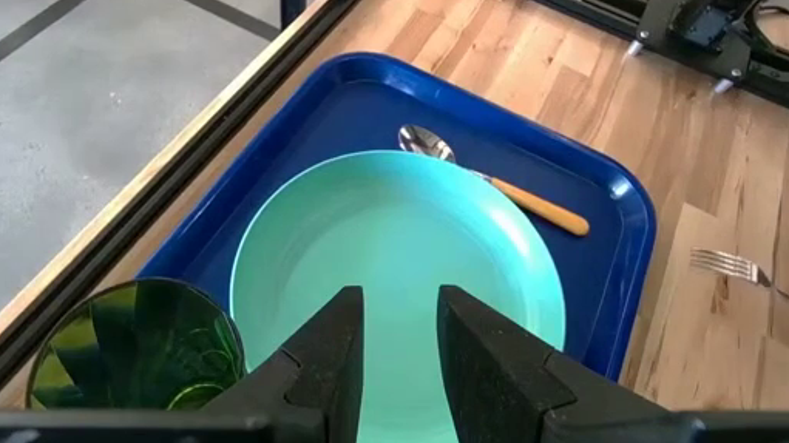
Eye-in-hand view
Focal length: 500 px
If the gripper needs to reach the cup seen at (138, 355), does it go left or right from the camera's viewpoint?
Left
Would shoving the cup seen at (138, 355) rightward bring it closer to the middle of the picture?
Yes
